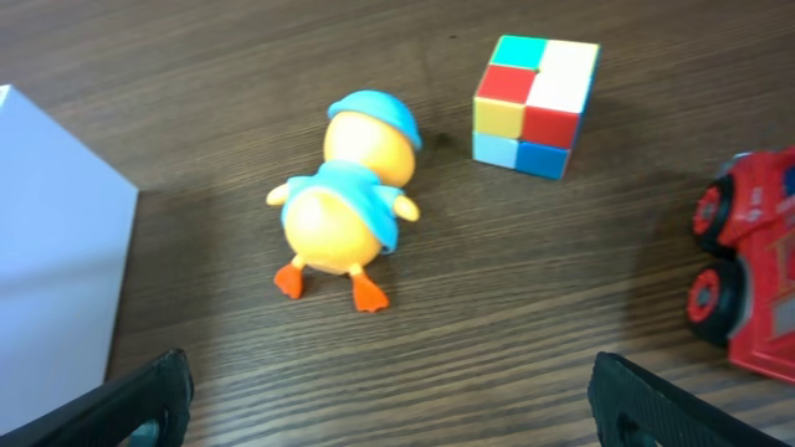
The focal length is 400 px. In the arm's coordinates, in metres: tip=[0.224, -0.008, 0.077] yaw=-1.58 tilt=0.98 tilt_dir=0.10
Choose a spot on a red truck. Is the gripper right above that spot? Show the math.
Red truck: pixel (740, 297)
Going straight down, the gripper lands at: (427, 412)
Gap right in the image: about 0.118 m
Gap up in the image: about 0.033 m
Image right, in the arm's axes = (cos(yaw), sin(yaw)) = (cos(-1.58), sin(-1.58)) = (-0.009, -1.000)
Image up, in the arm's axes = (-sin(yaw), cos(yaw)) = (1.000, -0.009)
Move = gap right * image right + gap up * image up = 0.118 * (-0.009, -1.000) + 0.033 * (1.000, -0.009) = (0.032, -0.118) m
Goal = tip + move = (0.224, -0.008) + (0.032, -0.118) = (0.256, -0.126) m
Length of the move = sqrt(0.032^2 + (-0.118)^2) = 0.122 m
Lined up (within 0.02 m)? 0.122 >= 0.02, so no
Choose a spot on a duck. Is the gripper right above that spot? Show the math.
Duck: pixel (343, 204)
Going straight down, the gripper lands at: (427, 412)
Gap right in the image: about -0.030 m
Gap up in the image: about 0.081 m
Image right, in the arm's axes = (cos(yaw), sin(yaw)) = (cos(-1.58), sin(-1.58)) = (-0.009, -1.000)
Image up, in the arm's axes = (-sin(yaw), cos(yaw)) = (1.000, -0.009)
Move = gap right * image right + gap up * image up = -0.030 * (-0.009, -1.000) + 0.081 * (1.000, -0.009) = (0.081, 0.029) m
Goal = tip + move = (0.224, -0.008) + (0.081, 0.029) = (0.305, 0.021) m
Length of the move = sqrt(0.081^2 + 0.029^2) = 0.086 m
Lined up (within 0.02 m)? 0.086 >= 0.02, so no
